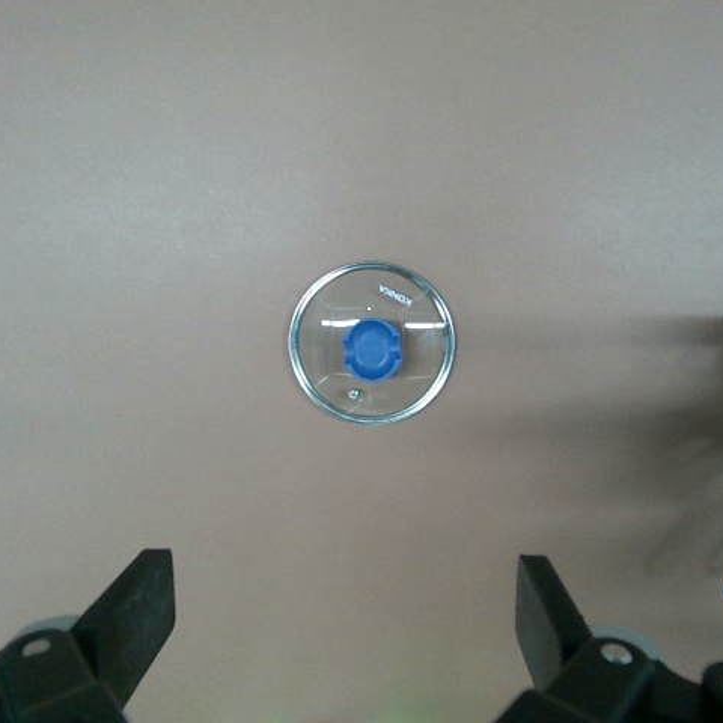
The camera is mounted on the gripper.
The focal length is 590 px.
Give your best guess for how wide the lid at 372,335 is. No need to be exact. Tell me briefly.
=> It measures about 17 cm.
